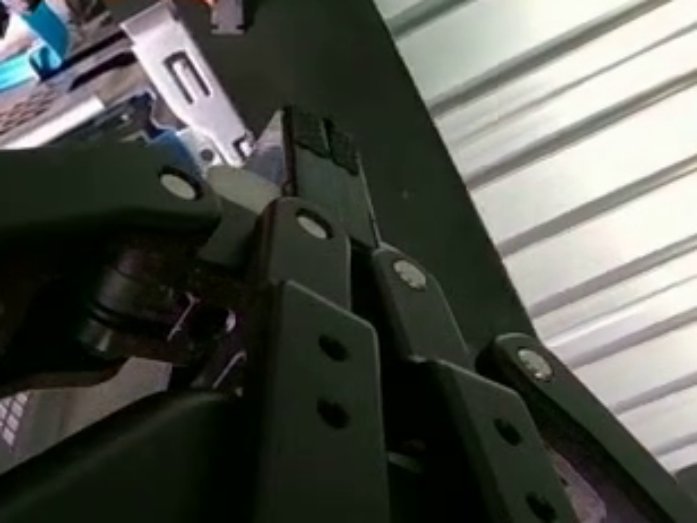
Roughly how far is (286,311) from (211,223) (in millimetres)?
23

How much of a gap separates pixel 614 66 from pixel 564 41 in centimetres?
2.5

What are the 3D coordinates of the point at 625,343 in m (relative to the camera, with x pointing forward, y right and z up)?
(0.459, 0.135, -0.040)

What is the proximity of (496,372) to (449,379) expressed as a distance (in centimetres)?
2.4

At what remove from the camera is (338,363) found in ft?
0.30

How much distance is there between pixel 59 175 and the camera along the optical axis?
101 mm

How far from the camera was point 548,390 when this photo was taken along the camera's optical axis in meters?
0.12

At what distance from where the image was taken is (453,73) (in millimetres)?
376

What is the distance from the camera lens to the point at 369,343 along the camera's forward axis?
3.94 inches

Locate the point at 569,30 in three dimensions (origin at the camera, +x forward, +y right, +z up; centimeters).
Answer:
(37.2, 8.9, 9.4)

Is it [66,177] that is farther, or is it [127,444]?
[66,177]

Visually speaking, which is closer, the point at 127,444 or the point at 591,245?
the point at 127,444

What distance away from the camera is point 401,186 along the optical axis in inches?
8.00

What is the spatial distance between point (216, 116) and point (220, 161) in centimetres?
1.9

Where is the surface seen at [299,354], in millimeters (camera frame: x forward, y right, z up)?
(91, -5, -9)

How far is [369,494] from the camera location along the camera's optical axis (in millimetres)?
79

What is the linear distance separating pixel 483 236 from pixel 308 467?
0.14m

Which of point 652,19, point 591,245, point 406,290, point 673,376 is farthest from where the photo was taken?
point 673,376

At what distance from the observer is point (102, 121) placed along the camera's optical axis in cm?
21.2

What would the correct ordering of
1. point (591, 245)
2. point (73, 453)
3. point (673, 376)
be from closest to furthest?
point (73, 453)
point (591, 245)
point (673, 376)

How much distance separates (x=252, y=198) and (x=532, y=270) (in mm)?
316

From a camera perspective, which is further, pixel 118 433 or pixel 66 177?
pixel 66 177

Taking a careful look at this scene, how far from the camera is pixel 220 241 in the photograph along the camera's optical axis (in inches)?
4.65
